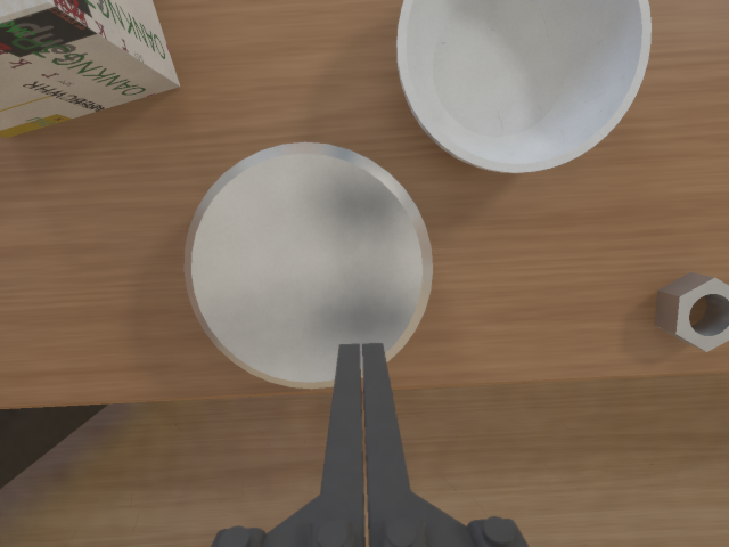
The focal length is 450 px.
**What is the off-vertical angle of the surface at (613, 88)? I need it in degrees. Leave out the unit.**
14

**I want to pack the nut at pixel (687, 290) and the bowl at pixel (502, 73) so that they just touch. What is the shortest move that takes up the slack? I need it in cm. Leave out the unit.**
7.2

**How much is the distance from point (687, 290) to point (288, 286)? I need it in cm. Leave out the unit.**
15.2

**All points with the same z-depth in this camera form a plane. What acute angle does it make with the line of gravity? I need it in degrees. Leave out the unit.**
81

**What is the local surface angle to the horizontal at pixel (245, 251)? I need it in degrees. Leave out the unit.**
0

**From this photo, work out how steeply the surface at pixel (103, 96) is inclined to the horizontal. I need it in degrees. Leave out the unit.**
90

